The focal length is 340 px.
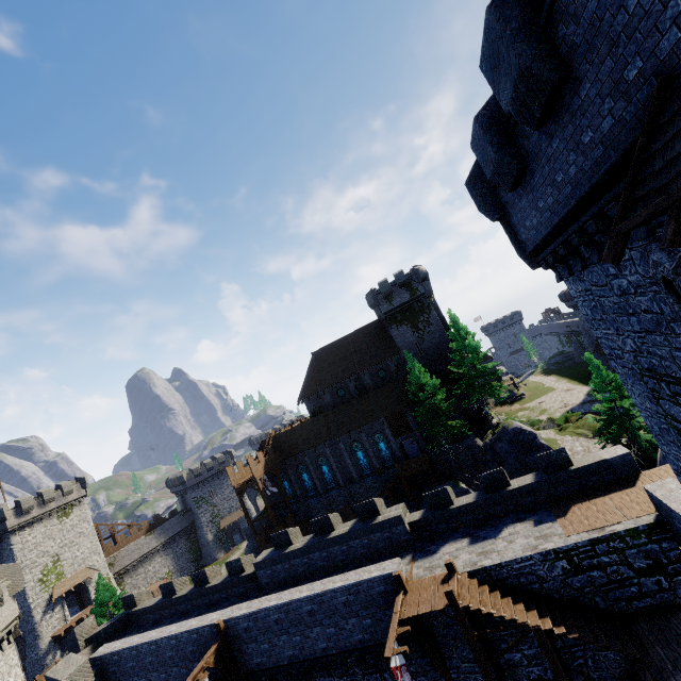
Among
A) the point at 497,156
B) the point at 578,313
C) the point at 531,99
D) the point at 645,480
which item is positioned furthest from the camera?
the point at 578,313

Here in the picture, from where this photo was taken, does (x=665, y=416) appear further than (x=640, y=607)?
No

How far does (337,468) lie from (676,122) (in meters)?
42.2

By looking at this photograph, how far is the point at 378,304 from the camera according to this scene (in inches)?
1671

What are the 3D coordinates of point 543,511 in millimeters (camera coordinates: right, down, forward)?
(9353, 7880, 15711)

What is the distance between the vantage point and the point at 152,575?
2250 inches

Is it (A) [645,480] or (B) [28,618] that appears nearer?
(A) [645,480]

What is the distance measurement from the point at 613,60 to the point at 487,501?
17613 mm

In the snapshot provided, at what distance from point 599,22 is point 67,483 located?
225 ft

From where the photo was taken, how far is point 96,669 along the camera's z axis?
19.2m

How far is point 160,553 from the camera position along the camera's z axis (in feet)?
194

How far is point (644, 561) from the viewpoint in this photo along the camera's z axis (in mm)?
12266

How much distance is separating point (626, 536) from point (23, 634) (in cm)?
6492

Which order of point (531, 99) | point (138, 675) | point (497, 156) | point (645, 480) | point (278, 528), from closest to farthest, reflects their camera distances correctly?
point (531, 99), point (497, 156), point (645, 480), point (138, 675), point (278, 528)

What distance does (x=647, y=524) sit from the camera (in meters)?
12.2

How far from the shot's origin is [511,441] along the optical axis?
33656 millimetres

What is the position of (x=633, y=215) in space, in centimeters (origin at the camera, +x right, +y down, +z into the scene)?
(377, -161, 438)

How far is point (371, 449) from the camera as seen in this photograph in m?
40.3

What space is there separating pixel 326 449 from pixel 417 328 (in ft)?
61.3

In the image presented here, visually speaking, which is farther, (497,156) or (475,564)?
(475,564)

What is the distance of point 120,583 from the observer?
53625 millimetres

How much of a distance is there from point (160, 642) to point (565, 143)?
27074 millimetres

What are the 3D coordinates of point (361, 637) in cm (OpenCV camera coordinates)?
(91, 1309, 1498)
